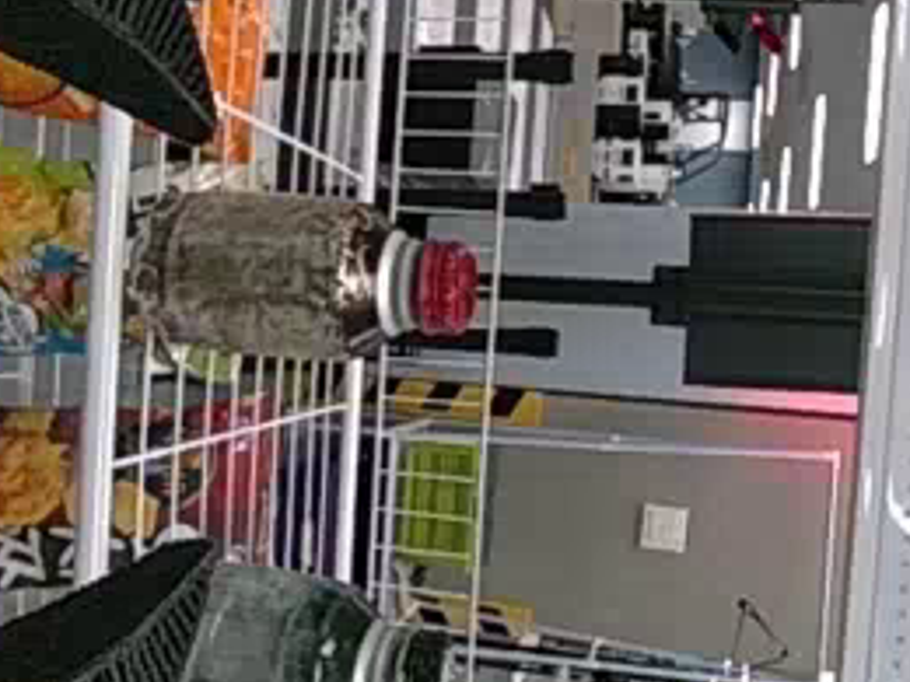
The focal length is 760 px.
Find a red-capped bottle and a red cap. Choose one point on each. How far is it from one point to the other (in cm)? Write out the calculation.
Red-capped bottle: at (260, 274), depth ≈ 28.3 cm
Red cap: at (449, 288), depth ≈ 29.3 cm
Difference across the image ≈ 7.0 cm
Depth difference = 29.3 - 28.3 = 1.0 cm
Distance = √(difference across the image² + depth difference²) = √(7.0² + 1.0²) = 7.1 cm
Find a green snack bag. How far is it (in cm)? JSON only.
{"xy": [5, 239], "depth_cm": 47.4}
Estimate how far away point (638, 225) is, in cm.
204.3
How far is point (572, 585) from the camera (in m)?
2.15
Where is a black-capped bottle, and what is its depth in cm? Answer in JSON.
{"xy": [278, 659], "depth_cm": 30.1}
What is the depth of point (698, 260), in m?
1.43
